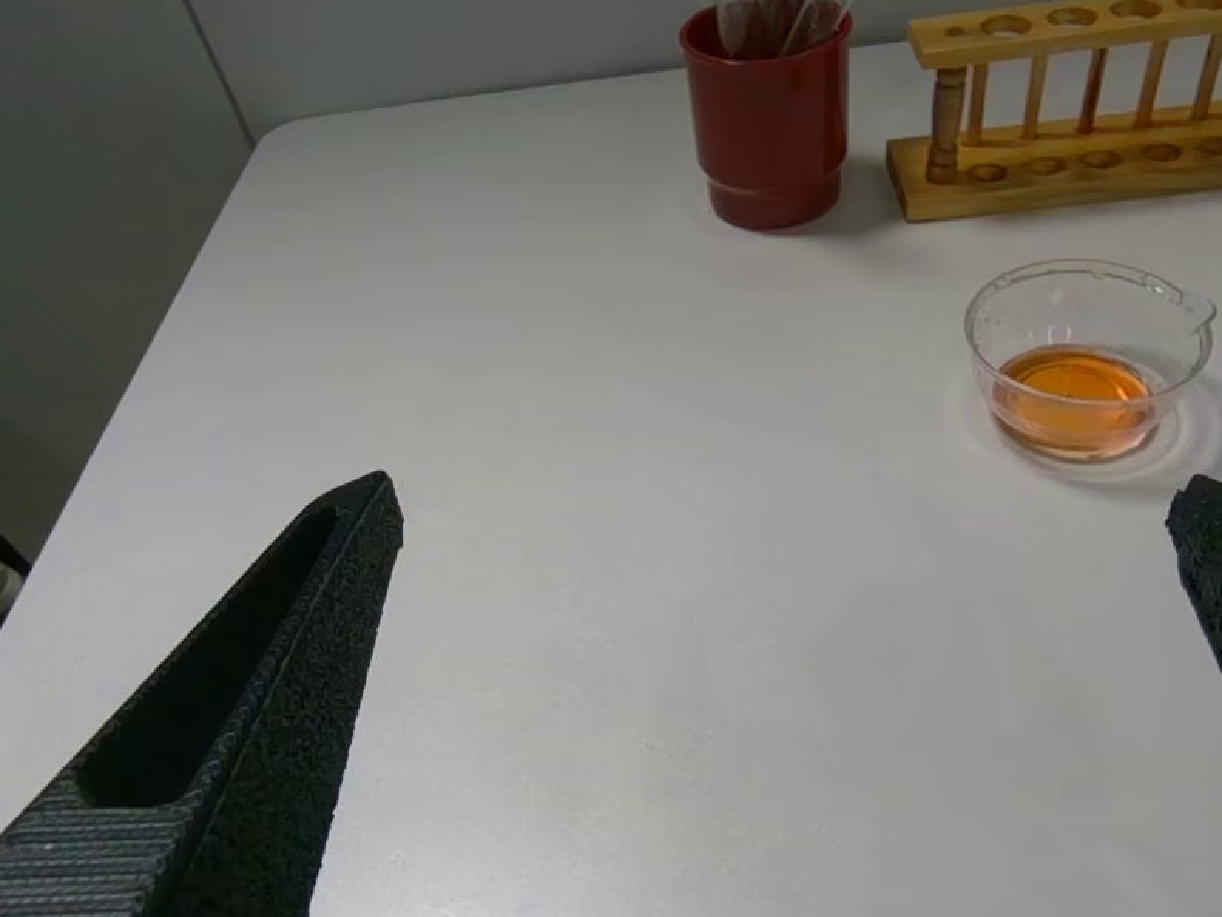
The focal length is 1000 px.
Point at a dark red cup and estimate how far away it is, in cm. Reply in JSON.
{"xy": [766, 98], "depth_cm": 46.4}
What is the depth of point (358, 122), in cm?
64.7
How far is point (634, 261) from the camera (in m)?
0.495
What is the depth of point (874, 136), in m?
0.561
